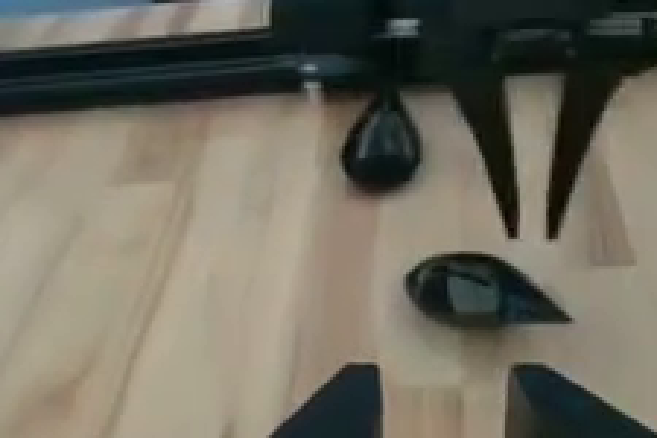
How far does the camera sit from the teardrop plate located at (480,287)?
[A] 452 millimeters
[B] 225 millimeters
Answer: A
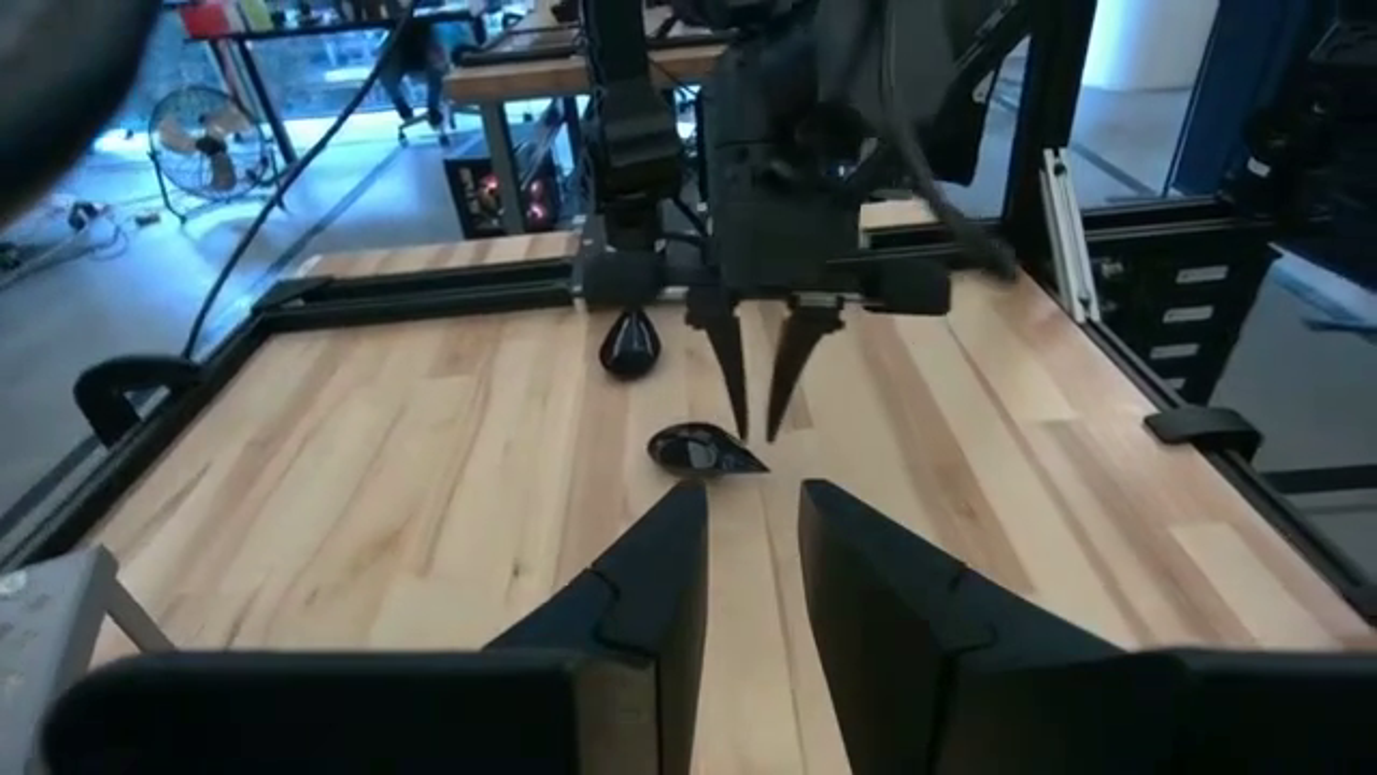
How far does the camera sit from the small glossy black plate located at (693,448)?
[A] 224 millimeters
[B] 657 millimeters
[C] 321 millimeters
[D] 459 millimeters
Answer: D
